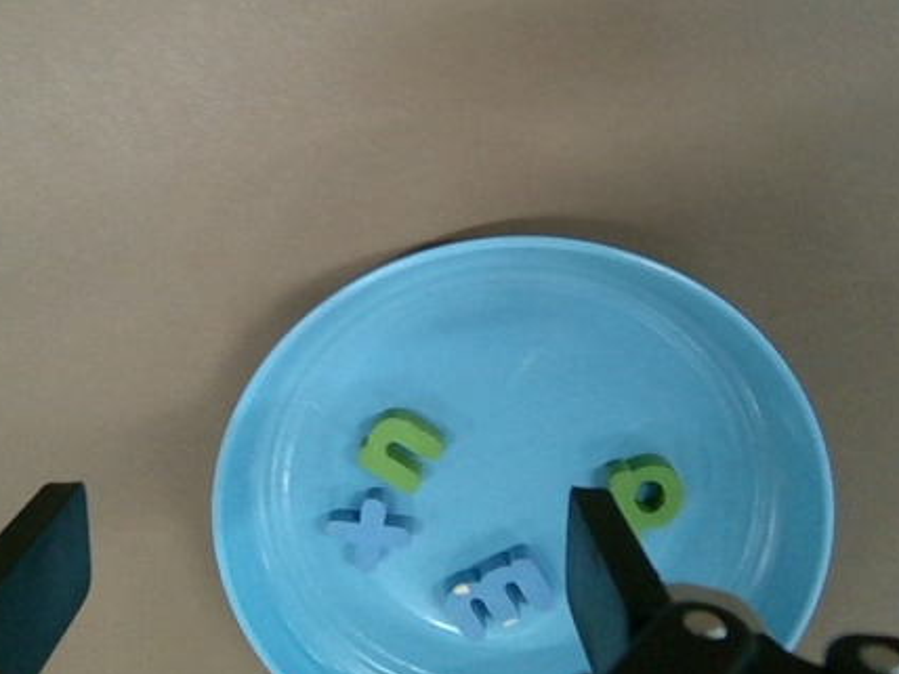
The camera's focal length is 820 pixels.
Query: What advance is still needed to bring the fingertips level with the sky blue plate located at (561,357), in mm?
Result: 110 mm.
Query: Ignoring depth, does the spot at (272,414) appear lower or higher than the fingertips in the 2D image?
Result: Higher.
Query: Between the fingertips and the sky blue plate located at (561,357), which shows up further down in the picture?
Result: The fingertips.
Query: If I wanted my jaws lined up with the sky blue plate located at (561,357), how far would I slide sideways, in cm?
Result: Right: 7.2 cm.
